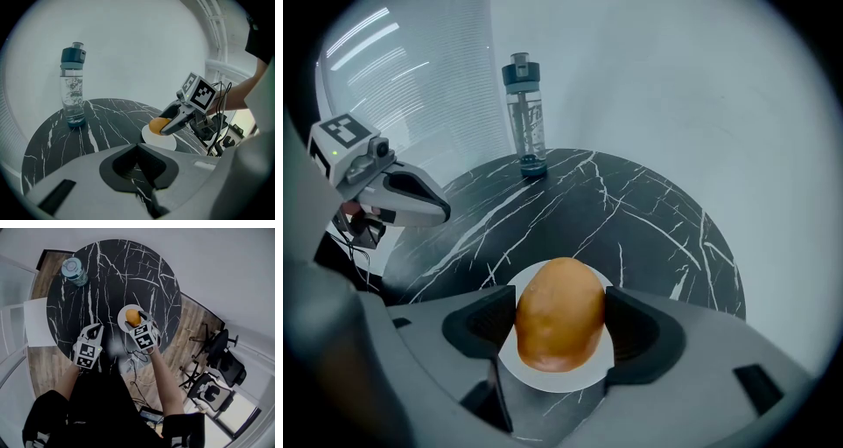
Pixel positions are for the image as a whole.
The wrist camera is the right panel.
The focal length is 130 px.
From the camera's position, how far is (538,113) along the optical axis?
0.702 feet

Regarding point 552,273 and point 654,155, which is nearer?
point 552,273

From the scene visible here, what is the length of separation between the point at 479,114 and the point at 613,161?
0.92 m

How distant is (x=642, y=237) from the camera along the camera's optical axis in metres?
0.20

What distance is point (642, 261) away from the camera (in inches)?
7.04

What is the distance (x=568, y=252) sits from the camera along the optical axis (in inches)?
7.44

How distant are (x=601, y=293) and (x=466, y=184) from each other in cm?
40.4

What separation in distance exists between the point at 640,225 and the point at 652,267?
0.261 ft

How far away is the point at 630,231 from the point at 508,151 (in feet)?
3.62

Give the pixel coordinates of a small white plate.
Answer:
(546, 375)

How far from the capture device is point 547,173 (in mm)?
322

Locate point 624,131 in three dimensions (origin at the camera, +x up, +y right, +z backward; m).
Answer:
(0.317, 0.214, -0.385)

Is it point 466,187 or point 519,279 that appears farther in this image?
point 466,187

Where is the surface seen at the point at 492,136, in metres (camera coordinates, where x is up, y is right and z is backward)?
(0.624, -0.509, -0.791)

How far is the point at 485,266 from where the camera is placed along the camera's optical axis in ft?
0.57

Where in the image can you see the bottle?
(525, 117)

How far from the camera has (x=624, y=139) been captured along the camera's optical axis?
0.40 m

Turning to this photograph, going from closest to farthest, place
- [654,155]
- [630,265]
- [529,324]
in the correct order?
[529,324] < [630,265] < [654,155]

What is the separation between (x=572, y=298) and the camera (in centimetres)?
7.1
